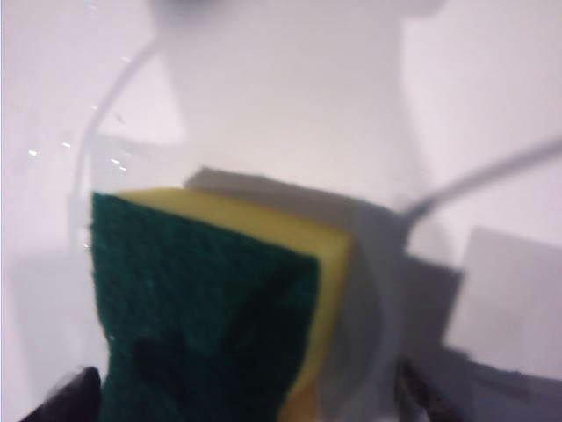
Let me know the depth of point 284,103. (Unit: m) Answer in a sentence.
The depth of point 284,103 is 0.108 m.
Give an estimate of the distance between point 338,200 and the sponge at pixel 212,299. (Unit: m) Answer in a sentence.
The real-world distance between point 338,200 and the sponge at pixel 212,299 is approximately 0.041 m.
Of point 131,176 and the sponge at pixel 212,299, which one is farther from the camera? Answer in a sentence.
Of the sponge at pixel 212,299 and point 131,176, the more distant from the viewpoint is point 131,176.
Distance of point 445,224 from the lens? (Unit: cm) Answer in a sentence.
From the viewpoint of this photo, point 445,224 is 9.3 cm away.
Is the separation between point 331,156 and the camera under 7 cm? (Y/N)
N
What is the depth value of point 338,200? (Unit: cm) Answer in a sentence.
The z-distance from the camera to point 338,200 is 10.5 cm.
